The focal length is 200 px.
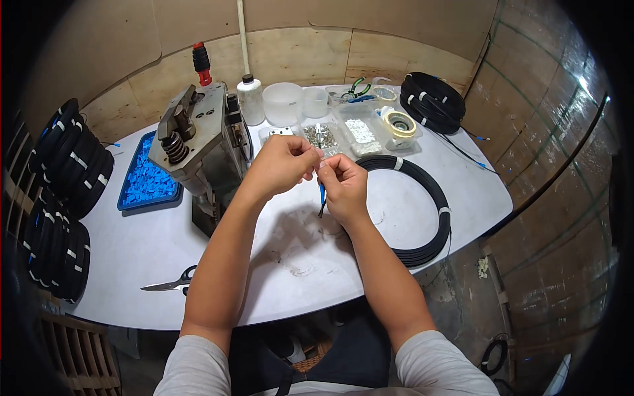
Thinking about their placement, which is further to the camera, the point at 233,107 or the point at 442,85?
the point at 442,85

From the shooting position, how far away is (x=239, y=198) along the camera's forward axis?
247 mm

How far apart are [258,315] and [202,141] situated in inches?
12.27

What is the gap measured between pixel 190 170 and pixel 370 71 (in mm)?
976

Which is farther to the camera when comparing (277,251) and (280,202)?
(280,202)

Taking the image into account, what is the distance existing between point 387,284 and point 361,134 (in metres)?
0.43

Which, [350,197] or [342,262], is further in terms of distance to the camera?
[342,262]

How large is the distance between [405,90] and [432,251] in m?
0.60

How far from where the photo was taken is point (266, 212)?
44.6 cm

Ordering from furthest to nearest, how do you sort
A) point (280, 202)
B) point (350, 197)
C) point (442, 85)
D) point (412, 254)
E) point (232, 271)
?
point (442, 85) → point (280, 202) → point (412, 254) → point (350, 197) → point (232, 271)

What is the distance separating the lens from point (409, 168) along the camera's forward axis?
50.9 cm

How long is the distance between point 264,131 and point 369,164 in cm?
30.1

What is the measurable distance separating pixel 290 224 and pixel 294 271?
0.341 feet

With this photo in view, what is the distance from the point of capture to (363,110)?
1.931 ft

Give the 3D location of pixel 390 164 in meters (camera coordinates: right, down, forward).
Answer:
(0.204, -0.097, 0.518)

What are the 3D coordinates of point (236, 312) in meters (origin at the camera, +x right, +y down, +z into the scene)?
(-0.130, 0.186, 0.283)

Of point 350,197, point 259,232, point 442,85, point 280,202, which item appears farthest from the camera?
point 442,85

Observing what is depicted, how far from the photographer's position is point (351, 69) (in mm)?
830

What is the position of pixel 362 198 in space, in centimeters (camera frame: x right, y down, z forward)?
(7.5, -0.3, 31.7)

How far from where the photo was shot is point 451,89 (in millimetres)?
646

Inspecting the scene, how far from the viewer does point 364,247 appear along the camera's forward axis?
322 millimetres

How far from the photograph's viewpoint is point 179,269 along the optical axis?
350 mm

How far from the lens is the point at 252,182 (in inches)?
9.67
